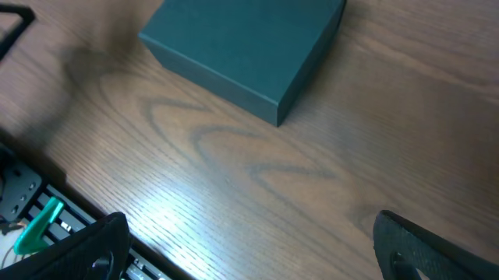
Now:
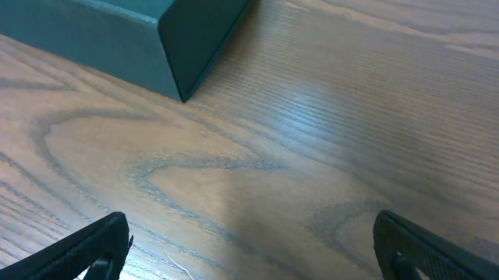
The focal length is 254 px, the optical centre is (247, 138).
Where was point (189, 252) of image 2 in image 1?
[279, 217]
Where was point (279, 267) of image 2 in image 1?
[326, 232]
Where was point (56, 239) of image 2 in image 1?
[211, 200]
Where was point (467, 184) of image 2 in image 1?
[454, 205]
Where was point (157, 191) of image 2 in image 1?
[262, 182]
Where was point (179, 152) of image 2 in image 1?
[274, 160]
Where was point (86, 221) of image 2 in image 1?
[225, 193]
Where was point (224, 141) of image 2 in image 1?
[302, 156]
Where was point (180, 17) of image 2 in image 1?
[288, 94]
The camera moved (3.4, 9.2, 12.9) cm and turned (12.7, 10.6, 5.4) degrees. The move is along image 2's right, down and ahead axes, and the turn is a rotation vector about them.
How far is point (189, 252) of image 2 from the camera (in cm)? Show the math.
Match in image 1: (279, 217)
Lens distortion: small
Corrected for the turn = (279, 217) rotated by (-12.7, -10.6, -5.4) degrees = (243, 282)
Parallax in x = 243 − 189 = 54 px
Pixels from centre = 243 − 247 = -4 px
Depth = (focal length × move right − pixels from centre × move ahead) ÷ parallax = (254 × 3.4 − (-4) × 12.9) ÷ 54 = (863.6 − (-51.6)) ÷ 54 = 915.2 ÷ 54 = 16.9 cm
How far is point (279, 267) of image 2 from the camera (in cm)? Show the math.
Match in image 1: (326, 232)
Lens distortion: small
Corrected for the turn = (326, 232) rotated by (-12.7, -10.6, -5.4) degrees = (294, 290)
Parallax in y = 290 − 267 = 23 px
Pixels from centre = 290 − 138 = 152 px
Depth = (focal length × move down − pixels from centre × move ahead) ÷ parallax = (254 × 9.2 − 152 × 12.9) ÷ 23 = (2336.8 − 1960.8) ÷ 23 = 376 ÷ 23 = 16.3 cm
